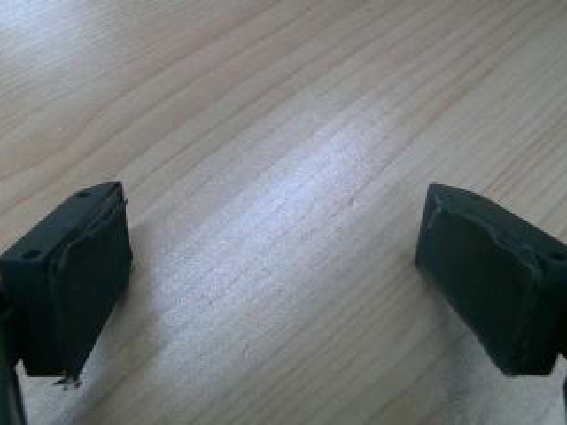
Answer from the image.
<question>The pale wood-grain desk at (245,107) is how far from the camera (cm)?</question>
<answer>12.7 cm</answer>
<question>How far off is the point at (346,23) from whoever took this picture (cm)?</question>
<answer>14.7 cm</answer>
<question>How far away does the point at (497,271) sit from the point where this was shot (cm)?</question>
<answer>6.7 cm</answer>
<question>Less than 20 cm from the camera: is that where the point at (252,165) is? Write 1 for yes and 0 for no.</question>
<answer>1</answer>
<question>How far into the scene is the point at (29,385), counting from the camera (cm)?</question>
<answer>8.5 cm</answer>
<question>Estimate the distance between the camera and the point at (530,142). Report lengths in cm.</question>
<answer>13.1 cm</answer>
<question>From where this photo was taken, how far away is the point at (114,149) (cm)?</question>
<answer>11.5 cm</answer>
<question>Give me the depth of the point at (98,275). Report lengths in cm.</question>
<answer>7.7 cm</answer>
